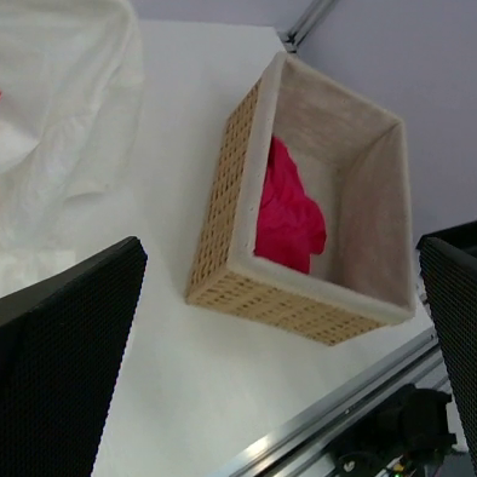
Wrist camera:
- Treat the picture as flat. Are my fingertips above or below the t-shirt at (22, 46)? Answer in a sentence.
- In the picture, the fingertips are below the t-shirt at (22, 46).
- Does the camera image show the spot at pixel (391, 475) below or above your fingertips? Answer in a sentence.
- The spot at pixel (391, 475) appears below the fingertips in the camera image.
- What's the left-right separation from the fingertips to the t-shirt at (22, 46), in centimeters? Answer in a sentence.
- Lining my fingers up with the t-shirt at (22, 46) takes a sideways move of 20.8 cm left.
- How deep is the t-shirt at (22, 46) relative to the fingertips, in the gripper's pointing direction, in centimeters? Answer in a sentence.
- In the gripper's forward direction, the gap from the tips to the t-shirt at (22, 46) measures 24.0 cm.
